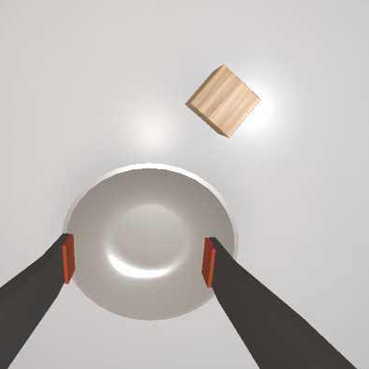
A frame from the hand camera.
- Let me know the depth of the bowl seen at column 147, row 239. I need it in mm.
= 217
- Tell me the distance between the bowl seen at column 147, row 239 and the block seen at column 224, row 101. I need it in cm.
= 11.6
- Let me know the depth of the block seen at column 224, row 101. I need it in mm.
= 169
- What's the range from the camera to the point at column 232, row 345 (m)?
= 0.262
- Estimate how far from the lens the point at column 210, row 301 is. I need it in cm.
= 24.3
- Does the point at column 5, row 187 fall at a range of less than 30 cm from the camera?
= Yes.
